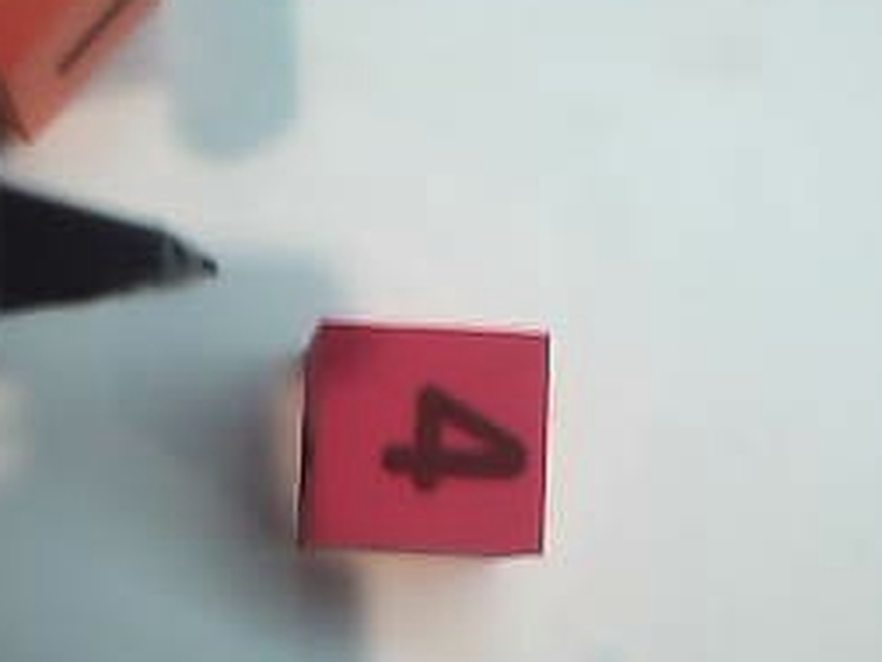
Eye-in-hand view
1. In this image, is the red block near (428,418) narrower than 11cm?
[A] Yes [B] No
[A] Yes
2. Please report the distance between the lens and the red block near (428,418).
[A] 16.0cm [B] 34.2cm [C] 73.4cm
[B] 34.2cm
